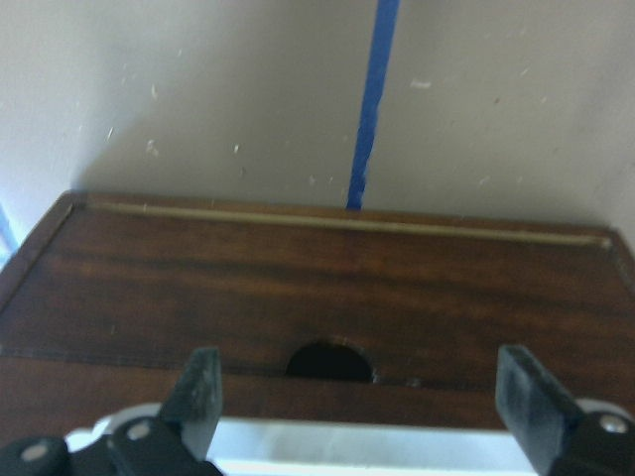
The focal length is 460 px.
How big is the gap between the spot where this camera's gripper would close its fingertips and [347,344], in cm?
6.3

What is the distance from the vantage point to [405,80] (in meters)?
0.235

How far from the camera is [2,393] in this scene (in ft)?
0.639

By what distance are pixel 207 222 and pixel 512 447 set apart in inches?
7.84

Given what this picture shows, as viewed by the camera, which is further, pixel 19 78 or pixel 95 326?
pixel 19 78

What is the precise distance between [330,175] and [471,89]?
3.55 inches

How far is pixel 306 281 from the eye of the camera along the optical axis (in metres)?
0.250

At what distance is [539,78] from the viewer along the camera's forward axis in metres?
0.230

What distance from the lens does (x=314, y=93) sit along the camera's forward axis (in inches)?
9.54

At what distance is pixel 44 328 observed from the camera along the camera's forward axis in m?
0.219

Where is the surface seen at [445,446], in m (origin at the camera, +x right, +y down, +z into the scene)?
(0.039, 0.068, 0.150)

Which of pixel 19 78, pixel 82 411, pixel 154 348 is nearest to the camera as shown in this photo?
pixel 82 411

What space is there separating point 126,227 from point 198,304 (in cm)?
7.6

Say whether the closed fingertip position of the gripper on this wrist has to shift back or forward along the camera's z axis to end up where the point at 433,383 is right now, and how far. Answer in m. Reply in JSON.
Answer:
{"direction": "forward", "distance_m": 0.047}

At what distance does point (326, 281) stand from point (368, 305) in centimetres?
2.7

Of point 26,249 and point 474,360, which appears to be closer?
point 474,360

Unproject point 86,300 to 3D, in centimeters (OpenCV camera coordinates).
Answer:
(-12.0, 3.2, 23.2)

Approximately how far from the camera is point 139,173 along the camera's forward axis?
284mm

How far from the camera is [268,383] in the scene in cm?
19.9

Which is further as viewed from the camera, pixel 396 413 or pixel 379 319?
pixel 379 319

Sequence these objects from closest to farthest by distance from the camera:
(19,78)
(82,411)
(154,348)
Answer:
(82,411), (154,348), (19,78)

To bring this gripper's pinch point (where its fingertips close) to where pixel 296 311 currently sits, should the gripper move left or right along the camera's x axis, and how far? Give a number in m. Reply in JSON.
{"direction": "left", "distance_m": 0.026}

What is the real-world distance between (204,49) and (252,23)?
28 millimetres

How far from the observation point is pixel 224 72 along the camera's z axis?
238mm

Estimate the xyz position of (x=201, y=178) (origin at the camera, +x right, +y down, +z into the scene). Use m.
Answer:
(-0.075, -0.036, 0.283)

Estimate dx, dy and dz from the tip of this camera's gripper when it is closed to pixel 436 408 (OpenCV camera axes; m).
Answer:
(0.035, 0.033, 0.035)
